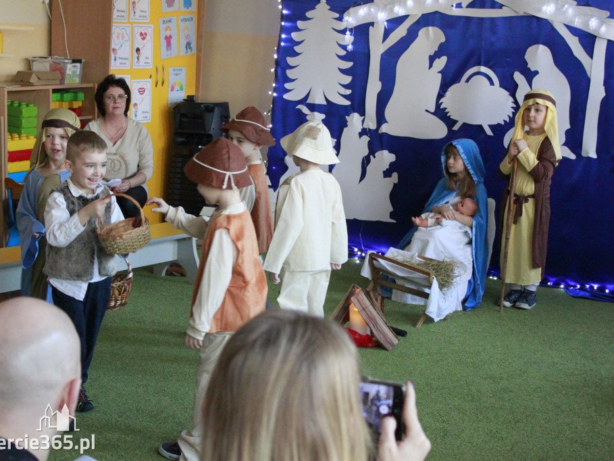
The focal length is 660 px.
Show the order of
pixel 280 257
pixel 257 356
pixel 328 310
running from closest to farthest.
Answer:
pixel 257 356 → pixel 280 257 → pixel 328 310

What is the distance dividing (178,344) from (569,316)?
291 centimetres

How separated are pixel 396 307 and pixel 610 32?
267cm

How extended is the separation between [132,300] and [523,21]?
3.77 m

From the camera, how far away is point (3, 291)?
3890 mm

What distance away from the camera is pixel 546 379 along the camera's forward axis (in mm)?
3859

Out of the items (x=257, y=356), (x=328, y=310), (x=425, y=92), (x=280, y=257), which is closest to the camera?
(x=257, y=356)

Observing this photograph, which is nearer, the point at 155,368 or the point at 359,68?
the point at 155,368

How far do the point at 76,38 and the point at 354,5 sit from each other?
2.53m

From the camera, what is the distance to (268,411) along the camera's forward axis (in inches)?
39.4

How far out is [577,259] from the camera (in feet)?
17.8

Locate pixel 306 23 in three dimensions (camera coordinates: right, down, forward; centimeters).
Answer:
(-1, -192, 606)

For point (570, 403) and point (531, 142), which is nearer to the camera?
point (570, 403)

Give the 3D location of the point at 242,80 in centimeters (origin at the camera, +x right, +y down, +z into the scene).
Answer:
(-66, -152, 666)

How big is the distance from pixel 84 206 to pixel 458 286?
9.69ft

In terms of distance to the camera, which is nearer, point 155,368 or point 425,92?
point 155,368

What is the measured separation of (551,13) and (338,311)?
3.00m

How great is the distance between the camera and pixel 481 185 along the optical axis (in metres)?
5.16

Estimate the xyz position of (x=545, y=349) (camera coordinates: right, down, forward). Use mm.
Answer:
(1556, 774, 4311)

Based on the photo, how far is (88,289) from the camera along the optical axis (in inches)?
115

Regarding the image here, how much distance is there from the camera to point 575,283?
547 centimetres

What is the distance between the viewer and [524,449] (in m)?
3.07

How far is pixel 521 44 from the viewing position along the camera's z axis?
17.6 ft
